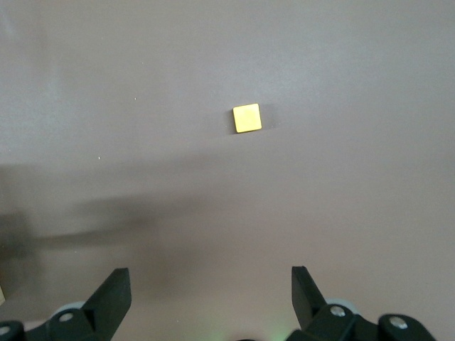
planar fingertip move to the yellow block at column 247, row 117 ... Right by 1.9 inches, up by 4.8 inches
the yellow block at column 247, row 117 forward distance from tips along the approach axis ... 15.4 inches
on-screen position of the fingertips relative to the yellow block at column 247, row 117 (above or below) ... Below
